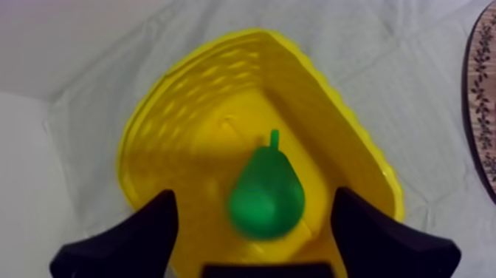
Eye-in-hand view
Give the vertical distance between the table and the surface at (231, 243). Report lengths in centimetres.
1.6
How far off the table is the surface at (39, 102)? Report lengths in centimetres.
2.7
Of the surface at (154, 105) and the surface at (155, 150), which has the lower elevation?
surface at (155, 150)
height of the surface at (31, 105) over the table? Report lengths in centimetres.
4.4
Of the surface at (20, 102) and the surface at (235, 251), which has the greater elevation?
surface at (20, 102)
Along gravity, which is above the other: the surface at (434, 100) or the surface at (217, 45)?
surface at (217, 45)
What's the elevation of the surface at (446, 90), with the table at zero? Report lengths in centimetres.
0.0
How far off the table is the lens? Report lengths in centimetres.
32.2
